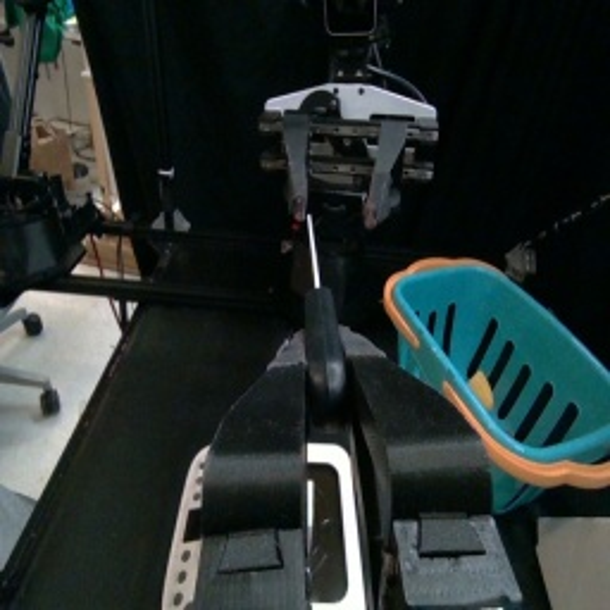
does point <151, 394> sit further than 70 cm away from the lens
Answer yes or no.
no
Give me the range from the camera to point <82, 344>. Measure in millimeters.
approx. 1570 mm
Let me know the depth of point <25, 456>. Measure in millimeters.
approx. 1203 mm
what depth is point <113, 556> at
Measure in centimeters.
approx. 33.1 cm
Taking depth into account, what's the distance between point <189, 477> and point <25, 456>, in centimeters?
approx. 117.6 cm
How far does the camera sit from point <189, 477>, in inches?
approx. 14.8 in
